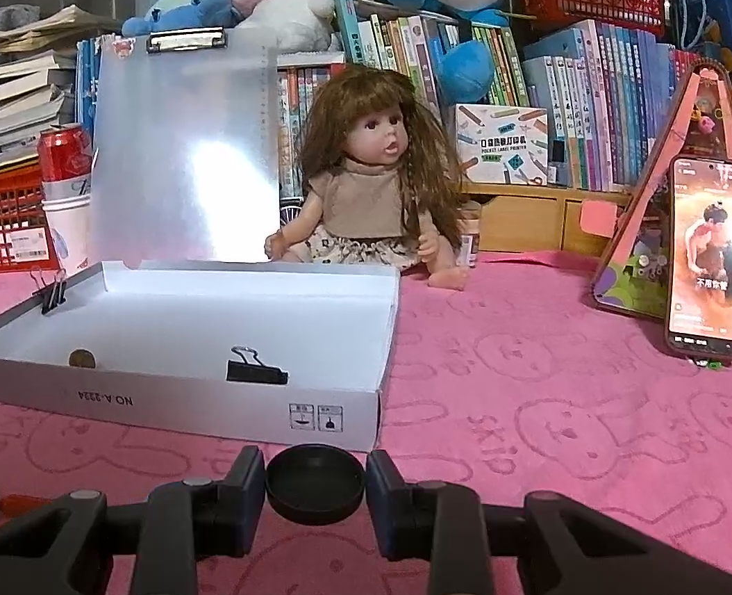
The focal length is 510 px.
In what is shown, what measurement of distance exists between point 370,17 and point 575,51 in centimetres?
26.9

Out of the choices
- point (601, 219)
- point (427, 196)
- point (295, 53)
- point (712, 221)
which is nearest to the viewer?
point (712, 221)

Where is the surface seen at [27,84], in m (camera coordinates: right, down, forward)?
(-0.419, -0.282, 0.516)

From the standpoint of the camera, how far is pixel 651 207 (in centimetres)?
42.3

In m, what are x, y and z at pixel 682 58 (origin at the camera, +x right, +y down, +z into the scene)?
(0.458, -0.346, 0.582)

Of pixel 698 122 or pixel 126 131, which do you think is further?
pixel 126 131

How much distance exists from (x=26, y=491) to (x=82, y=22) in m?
0.58

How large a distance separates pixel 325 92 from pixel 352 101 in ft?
0.11

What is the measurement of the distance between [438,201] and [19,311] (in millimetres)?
418

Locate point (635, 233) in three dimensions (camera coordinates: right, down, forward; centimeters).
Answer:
(25.1, -6.2, 43.3)

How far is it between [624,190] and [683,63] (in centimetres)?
22.3

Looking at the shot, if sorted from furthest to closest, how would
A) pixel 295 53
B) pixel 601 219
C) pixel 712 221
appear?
pixel 295 53 → pixel 601 219 → pixel 712 221

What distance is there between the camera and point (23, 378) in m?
0.27

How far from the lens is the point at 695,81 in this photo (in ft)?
1.19

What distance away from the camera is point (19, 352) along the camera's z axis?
13.36 inches

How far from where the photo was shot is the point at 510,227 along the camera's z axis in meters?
0.62

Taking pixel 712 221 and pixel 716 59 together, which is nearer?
pixel 712 221

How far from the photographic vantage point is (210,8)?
0.59 metres

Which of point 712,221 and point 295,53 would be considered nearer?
point 712,221

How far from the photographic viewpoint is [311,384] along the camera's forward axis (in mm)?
318

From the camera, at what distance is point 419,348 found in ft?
1.25

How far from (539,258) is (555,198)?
0.260 feet

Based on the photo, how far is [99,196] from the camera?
1.766 feet
